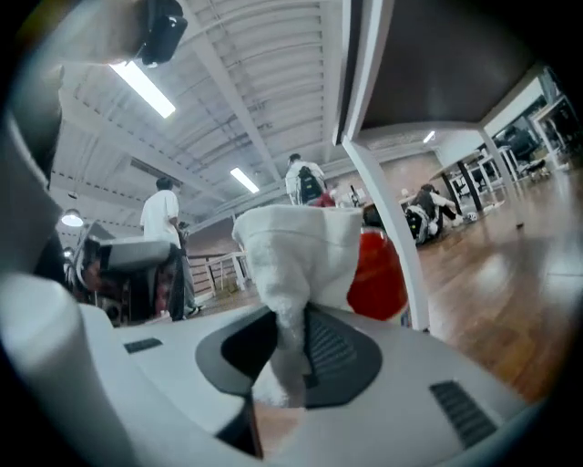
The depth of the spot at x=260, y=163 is 3577mm.
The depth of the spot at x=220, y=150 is 2636mm.
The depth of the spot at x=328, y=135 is 2884mm.
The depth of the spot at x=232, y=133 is 2352mm.
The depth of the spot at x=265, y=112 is 2133mm.
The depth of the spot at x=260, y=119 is 2264mm.
